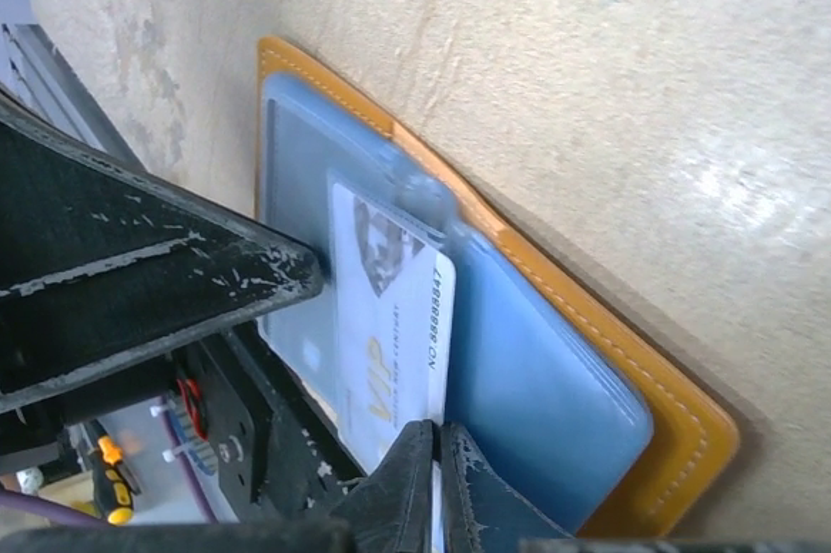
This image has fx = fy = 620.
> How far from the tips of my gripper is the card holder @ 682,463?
60 millimeters
